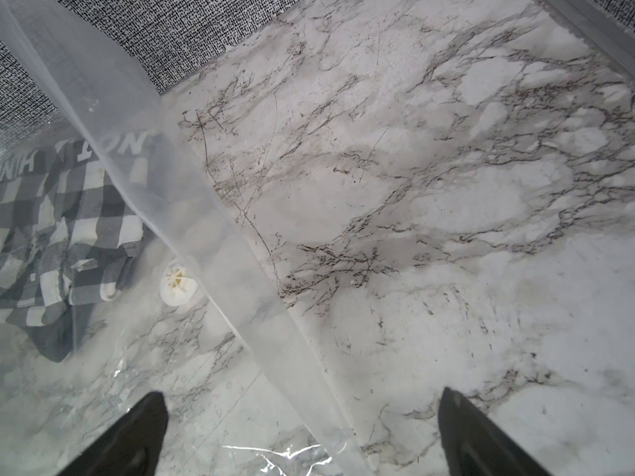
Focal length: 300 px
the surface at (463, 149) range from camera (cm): 28.7
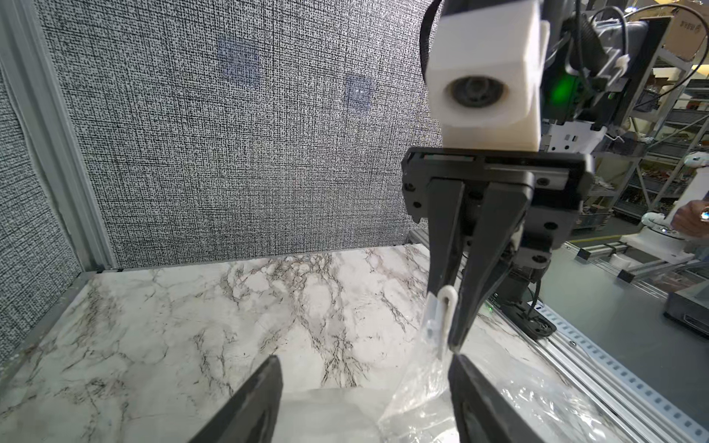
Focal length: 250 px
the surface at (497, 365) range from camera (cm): 39.0
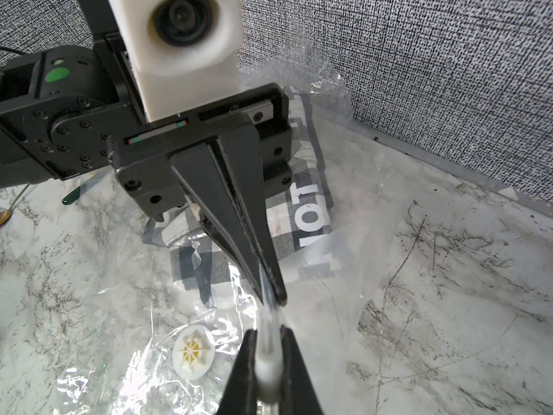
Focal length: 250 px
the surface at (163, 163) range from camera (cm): 11.8
